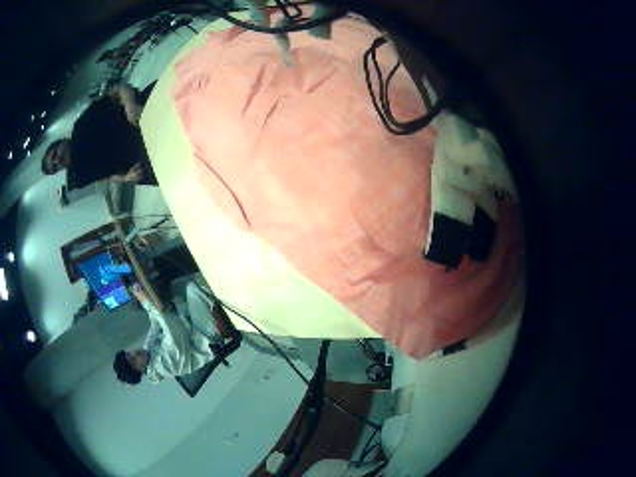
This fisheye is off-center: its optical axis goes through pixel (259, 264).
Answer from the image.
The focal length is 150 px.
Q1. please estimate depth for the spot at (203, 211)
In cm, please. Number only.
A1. 27.1

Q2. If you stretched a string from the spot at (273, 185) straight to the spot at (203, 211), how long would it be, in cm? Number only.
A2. 15.8

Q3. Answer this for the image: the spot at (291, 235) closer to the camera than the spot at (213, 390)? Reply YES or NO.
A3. YES.

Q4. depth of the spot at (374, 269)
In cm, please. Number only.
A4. 15.1

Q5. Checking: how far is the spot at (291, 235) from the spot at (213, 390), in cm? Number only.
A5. 210.6

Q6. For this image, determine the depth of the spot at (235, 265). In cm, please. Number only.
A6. 28.8

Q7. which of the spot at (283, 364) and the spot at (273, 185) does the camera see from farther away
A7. spot at (283, 364)

